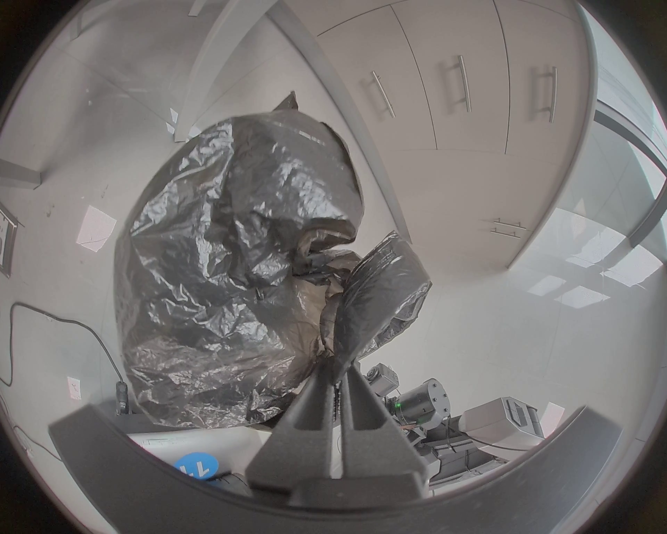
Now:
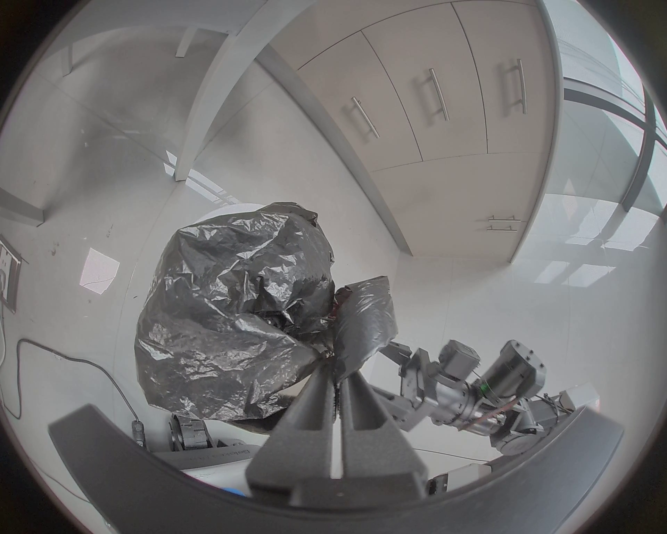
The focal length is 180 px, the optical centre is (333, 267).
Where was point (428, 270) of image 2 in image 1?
[425, 260]
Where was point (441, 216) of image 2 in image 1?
[447, 208]
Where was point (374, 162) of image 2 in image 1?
[386, 142]
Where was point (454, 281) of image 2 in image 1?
[449, 275]
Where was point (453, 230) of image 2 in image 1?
[456, 225]
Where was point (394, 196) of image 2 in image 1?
[402, 180]
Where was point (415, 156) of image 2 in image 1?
[429, 143]
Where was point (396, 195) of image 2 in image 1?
[404, 180]
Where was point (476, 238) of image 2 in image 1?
[477, 237]
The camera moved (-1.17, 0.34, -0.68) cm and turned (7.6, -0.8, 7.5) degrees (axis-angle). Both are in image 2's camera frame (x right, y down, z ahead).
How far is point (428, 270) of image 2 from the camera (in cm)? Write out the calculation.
Same point in image 1: (425, 260)
Lens distortion: too large to triangulate
Depth by eye ≈ 115.1 cm
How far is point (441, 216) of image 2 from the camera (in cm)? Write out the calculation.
Same point in image 1: (447, 208)
Lens distortion: too large to triangulate
Depth by eye ≈ 76.0 cm
